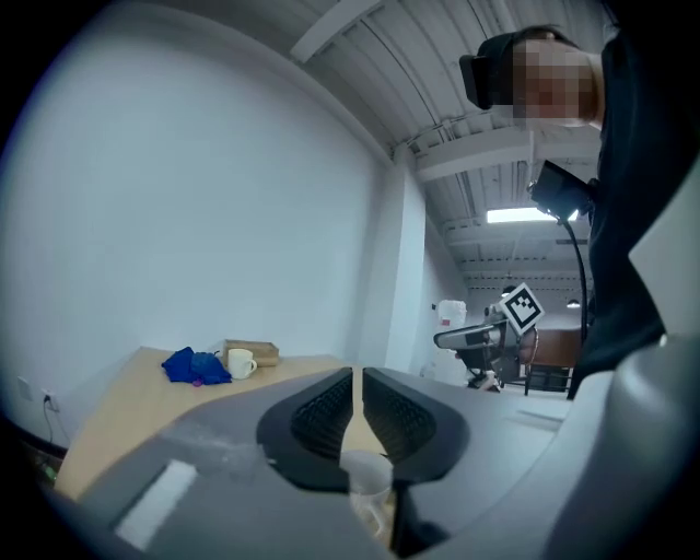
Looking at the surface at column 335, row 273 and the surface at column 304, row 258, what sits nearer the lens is the surface at column 304, row 258.
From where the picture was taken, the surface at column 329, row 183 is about 102.3 cm away.
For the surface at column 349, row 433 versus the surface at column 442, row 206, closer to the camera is the surface at column 349, row 433.
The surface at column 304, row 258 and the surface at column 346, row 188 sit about 63.9 cm from each other.
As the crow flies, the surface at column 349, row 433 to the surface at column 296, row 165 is 123.6 cm.
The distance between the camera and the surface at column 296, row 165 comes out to 84.3 cm.
